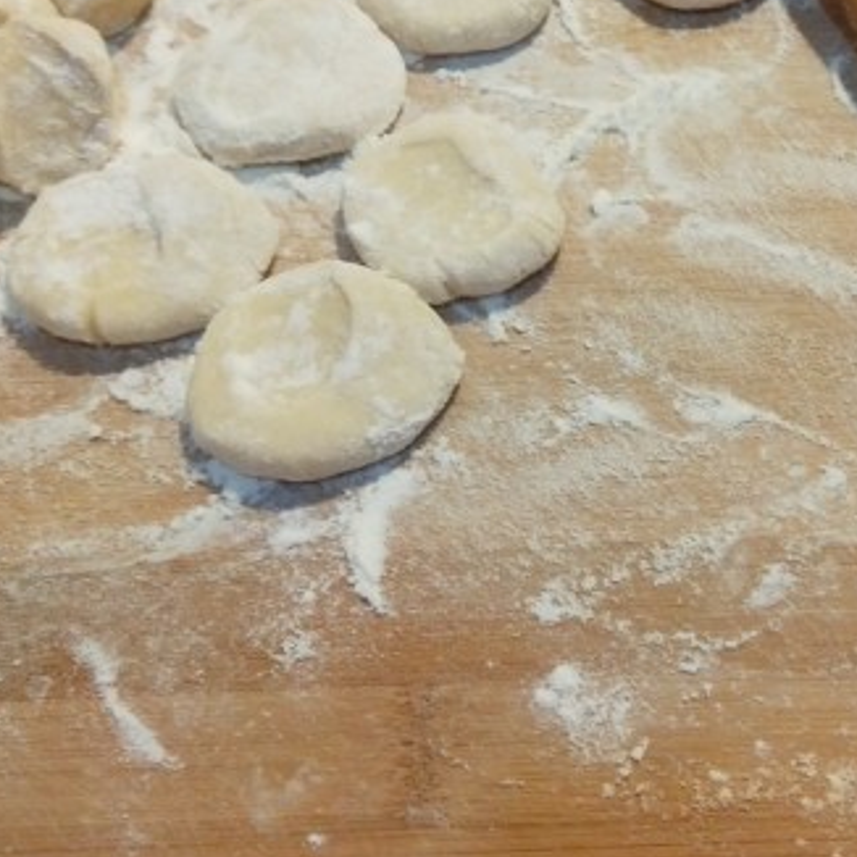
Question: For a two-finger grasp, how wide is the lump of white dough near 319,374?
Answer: About 4.7 cm.

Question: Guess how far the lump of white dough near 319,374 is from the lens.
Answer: About 39.5 cm.

